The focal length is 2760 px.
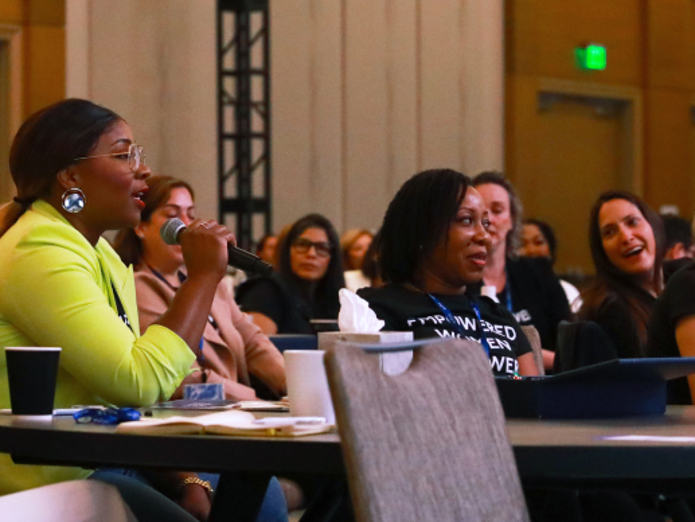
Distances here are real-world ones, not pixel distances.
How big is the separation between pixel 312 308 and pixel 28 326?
823cm

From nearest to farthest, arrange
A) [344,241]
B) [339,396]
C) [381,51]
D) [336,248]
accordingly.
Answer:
[339,396] < [336,248] < [344,241] < [381,51]

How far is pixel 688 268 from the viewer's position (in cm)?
654

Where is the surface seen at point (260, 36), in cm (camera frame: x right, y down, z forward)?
(-61, -156, 1929)

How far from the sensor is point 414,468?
2966mm

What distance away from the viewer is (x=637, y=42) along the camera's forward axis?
79.8 ft

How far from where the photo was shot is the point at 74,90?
17.8 m

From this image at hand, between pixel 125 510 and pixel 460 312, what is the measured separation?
9.45 ft

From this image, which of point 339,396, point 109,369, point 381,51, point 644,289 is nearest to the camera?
point 339,396

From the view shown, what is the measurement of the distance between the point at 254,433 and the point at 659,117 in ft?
70.3

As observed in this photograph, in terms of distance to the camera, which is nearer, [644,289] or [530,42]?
[644,289]

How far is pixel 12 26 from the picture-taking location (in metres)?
17.4

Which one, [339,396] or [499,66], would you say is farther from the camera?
[499,66]

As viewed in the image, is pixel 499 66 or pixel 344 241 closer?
pixel 344 241

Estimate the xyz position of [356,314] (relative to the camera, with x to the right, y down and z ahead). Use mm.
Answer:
(14, 77, 4020)

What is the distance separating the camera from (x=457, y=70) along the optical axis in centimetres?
2188

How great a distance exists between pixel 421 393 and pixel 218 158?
15934mm

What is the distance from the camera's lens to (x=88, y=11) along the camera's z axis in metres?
18.0

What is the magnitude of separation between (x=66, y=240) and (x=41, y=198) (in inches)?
16.6

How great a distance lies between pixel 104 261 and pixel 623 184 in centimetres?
1990

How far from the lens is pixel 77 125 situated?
200 inches

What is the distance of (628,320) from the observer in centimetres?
770

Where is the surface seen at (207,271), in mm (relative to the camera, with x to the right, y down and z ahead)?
(-243, 18, 4790)
